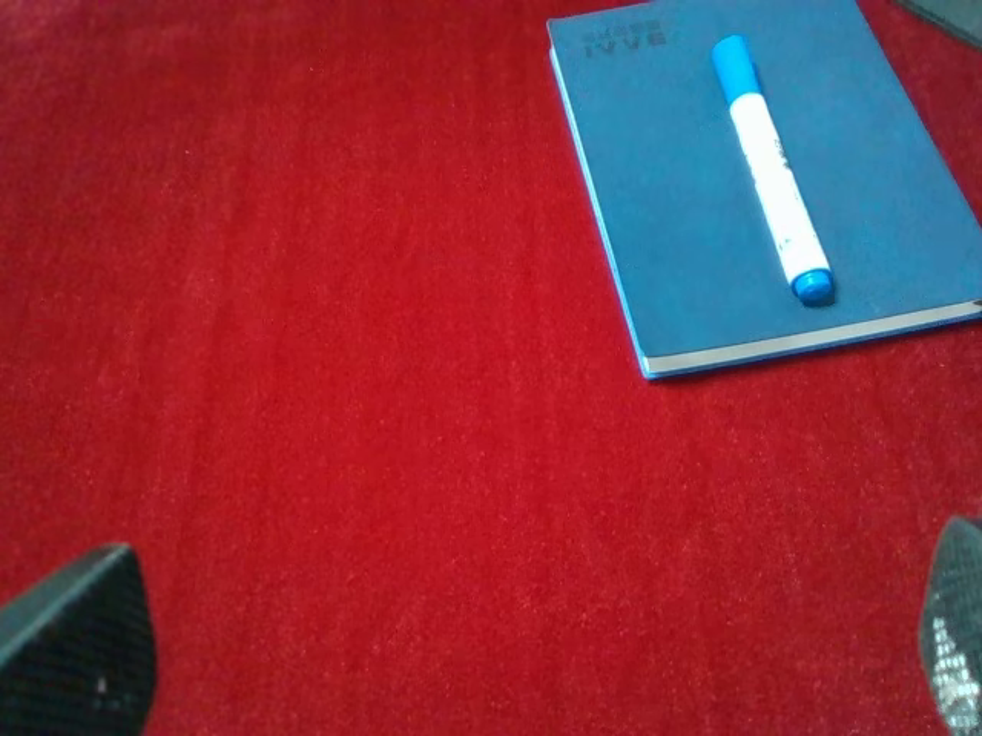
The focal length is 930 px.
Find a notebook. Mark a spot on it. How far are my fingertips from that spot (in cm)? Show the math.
Where the fingertips would meet: pixel (525, 600), depth ≈ 12.4 cm
Notebook: pixel (675, 200), depth ≈ 41.3 cm
Ahead = object depth - fingertip depth = 41.3 - 12.4 = 28.9 cm
Right of the fingertips ≈ 7.4 cm
Down from the fingertips ≈ -10.7 cm
Straight-line distance = √(ahead² + right² + down²) = √(28.9² + 7.4² + (-10.7)²) = 31.7 cm
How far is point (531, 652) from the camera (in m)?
0.34
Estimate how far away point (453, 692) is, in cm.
33.1
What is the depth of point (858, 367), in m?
0.38
